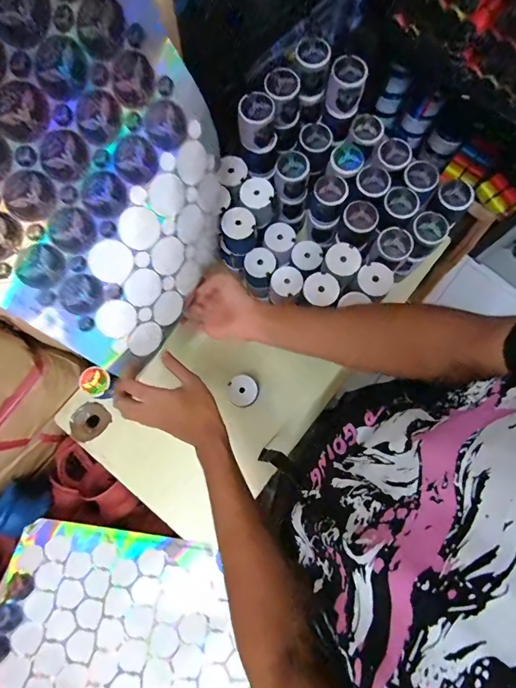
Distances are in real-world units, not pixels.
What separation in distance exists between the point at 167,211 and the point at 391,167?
38.8 centimetres

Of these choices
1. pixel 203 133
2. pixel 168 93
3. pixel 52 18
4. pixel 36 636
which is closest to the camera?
pixel 52 18

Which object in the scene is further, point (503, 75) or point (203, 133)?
point (503, 75)

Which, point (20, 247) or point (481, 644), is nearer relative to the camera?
point (481, 644)

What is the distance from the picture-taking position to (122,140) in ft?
1.351

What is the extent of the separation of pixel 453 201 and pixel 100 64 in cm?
53.7

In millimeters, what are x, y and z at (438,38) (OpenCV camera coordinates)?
(509, -865, 1094)

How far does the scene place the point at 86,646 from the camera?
0.640 m

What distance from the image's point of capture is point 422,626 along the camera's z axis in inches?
8.62

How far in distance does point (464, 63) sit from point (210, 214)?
1.073 metres

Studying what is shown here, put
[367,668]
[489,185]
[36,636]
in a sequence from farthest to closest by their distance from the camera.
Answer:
[489,185] → [36,636] → [367,668]

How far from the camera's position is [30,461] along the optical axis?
2.691 feet

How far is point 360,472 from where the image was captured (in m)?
0.380

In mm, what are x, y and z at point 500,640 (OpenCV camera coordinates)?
(115, 140, 183)

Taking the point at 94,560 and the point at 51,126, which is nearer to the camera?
the point at 51,126

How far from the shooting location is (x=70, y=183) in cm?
39.9

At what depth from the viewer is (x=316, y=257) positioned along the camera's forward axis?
2.220 feet

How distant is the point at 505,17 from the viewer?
0.925 metres

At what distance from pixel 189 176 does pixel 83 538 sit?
661mm

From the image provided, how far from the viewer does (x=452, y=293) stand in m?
1.652

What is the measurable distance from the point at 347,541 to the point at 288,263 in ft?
1.588

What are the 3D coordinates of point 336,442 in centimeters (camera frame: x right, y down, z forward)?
(9.0, 11.3, 44.4)

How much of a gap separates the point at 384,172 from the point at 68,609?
0.909 m
